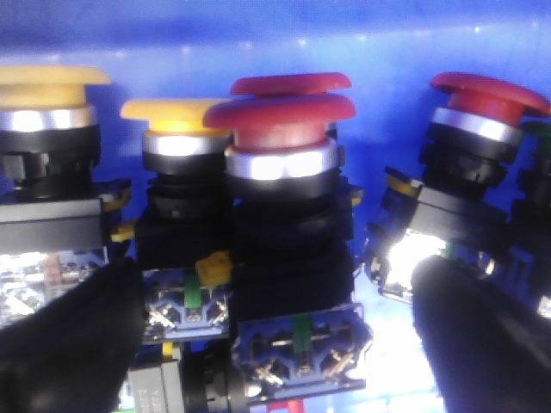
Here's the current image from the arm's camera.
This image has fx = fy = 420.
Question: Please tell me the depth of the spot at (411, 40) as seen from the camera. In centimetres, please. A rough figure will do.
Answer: 16 centimetres, roughly.

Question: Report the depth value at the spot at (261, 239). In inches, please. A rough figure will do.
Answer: The spot at (261, 239) sits about 4 inches away.

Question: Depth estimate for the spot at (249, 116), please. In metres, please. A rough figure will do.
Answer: Approximately 0.10 metres.

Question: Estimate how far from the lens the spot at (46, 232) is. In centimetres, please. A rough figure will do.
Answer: About 12 centimetres.

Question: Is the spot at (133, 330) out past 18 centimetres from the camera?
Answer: no

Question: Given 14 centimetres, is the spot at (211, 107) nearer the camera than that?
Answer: yes

